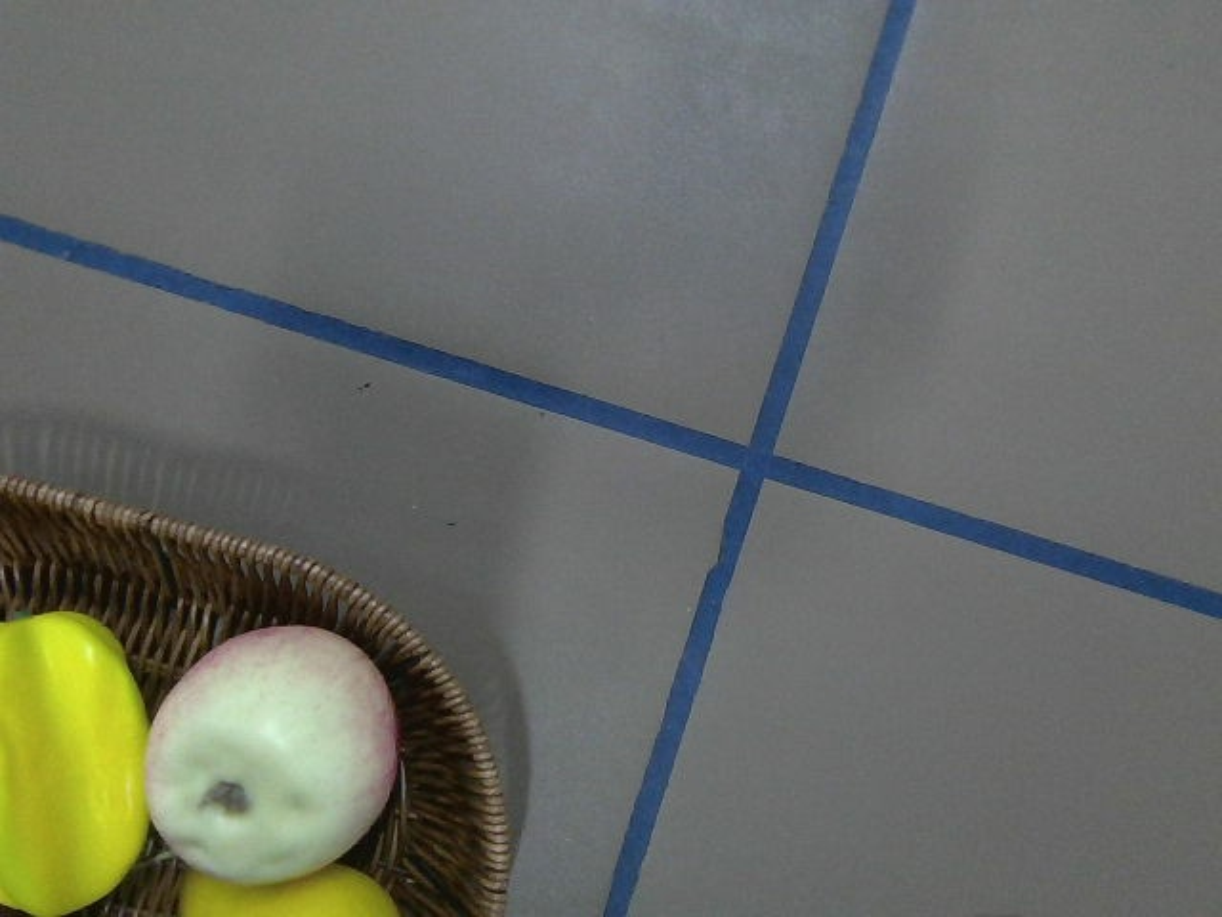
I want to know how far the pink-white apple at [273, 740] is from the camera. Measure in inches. 10.7 inches.
